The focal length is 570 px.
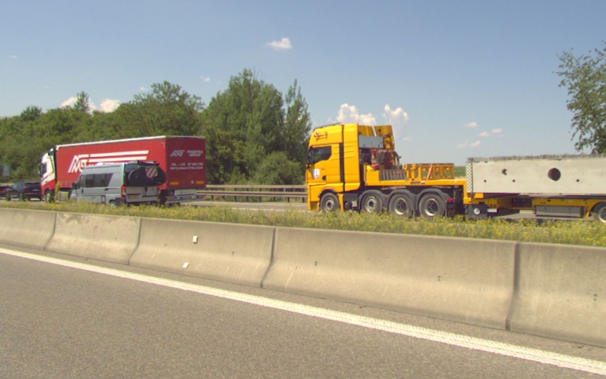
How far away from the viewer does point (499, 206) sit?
60.4 ft

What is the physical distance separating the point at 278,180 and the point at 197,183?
25.3 m

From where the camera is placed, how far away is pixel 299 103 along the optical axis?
227 ft

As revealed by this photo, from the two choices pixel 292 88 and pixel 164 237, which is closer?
pixel 164 237

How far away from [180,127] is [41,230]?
5818 centimetres

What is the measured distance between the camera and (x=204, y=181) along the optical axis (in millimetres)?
32896

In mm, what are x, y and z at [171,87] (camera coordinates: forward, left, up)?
(64025, 14376, 10918)

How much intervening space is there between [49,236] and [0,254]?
1.01m

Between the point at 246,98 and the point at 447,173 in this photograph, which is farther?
the point at 246,98

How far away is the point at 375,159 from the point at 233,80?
162ft

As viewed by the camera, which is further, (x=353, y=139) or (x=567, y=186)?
(x=353, y=139)

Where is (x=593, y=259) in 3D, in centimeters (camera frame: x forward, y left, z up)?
(500, -261, -61)

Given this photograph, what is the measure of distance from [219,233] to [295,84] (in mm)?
61718

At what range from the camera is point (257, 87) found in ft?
223

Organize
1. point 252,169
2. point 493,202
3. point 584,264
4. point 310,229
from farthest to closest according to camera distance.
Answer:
1. point 252,169
2. point 493,202
3. point 310,229
4. point 584,264

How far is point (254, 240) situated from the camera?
8.21 meters

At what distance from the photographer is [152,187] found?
26388mm

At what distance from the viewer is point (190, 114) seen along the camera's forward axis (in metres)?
65.9

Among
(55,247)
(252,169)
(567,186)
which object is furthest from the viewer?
(252,169)

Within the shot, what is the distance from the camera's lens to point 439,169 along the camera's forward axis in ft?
70.9

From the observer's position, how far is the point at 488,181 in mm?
18393

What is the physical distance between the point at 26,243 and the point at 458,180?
14.9 m

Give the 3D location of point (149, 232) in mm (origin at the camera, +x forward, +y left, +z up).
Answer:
(10128, 2637, -706)
